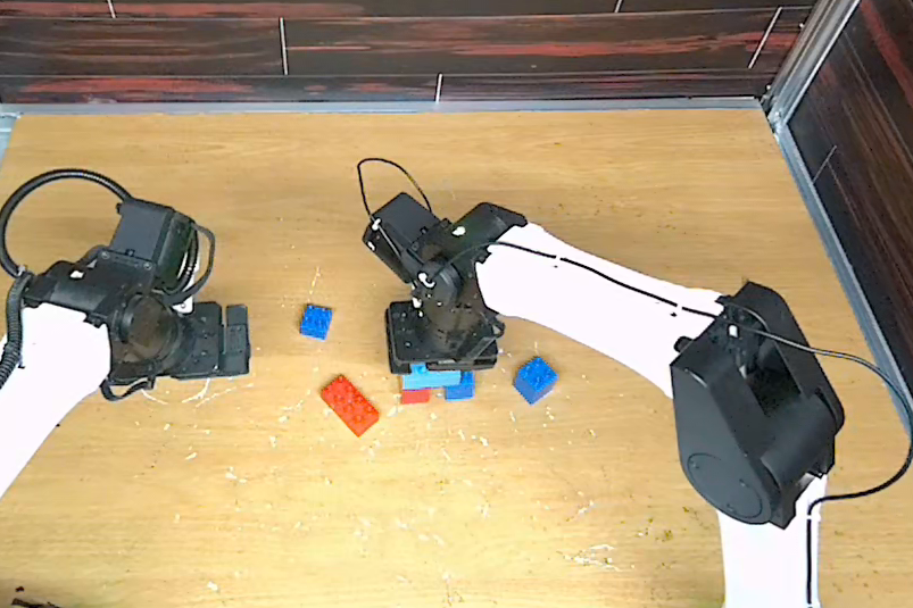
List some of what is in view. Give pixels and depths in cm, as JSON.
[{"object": "blue lego brick", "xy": [533, 381], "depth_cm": 91.7}, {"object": "red long lego brick", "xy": [346, 400], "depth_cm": 92.2}, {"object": "small blue lego brick", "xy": [314, 322], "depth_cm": 98.0}]
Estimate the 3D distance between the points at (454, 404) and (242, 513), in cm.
25.7
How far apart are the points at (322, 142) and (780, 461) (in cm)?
77.4
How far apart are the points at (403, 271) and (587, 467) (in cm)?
33.7
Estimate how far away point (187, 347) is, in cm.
74.3
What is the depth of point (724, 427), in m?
0.493
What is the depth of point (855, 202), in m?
1.090
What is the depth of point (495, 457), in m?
0.906
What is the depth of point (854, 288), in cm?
108.5
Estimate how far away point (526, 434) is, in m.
0.914
